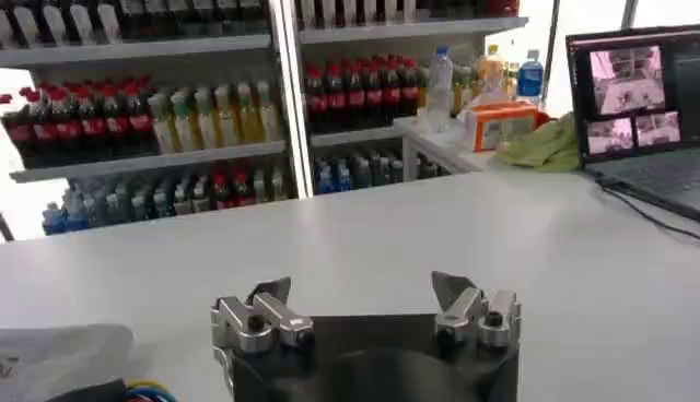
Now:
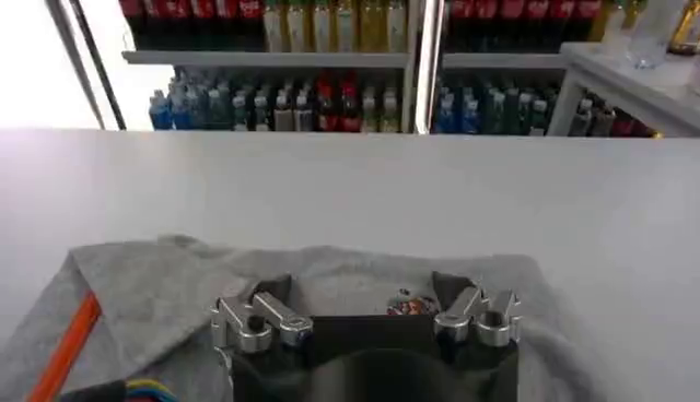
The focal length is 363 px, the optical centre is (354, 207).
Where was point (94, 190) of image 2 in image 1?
[13, 282]
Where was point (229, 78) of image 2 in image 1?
[126, 181]
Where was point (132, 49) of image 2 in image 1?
[21, 169]
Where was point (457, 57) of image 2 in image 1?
[322, 138]
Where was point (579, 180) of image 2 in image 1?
[368, 212]
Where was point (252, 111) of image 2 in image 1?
[152, 208]
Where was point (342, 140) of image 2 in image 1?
[214, 215]
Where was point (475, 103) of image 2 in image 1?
[347, 170]
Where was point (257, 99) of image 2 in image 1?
[156, 196]
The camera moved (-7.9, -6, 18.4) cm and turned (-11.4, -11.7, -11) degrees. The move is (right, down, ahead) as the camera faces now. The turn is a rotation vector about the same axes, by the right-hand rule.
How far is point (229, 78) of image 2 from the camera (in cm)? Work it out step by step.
In image 1: (126, 181)
Lens distortion: small
Without the rotation = (126, 181) rotated by (11.4, 11.7, 11) degrees = (226, 78)
Disparity in x = 226 - 229 = -3 px, too small to triangulate
Depth by eye ≈ 131.1 cm
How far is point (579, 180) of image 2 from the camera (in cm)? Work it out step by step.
In image 1: (368, 212)
Lens distortion: small
Without the rotation = (368, 212) rotated by (11.4, 11.7, 11) degrees = (450, 148)
Disparity in x = 450 - 579 = -129 px
Pixels from centre = 450 - 354 = 96 px
Depth = (focal length * move right - pixels from centre * move ahead) / disparity = (363 * (-7.9) - 96 * 18.4) / (-129) = (-2867.7 - 1766.4) / (-129) = -4634.1 / (-129) = 35.9 cm
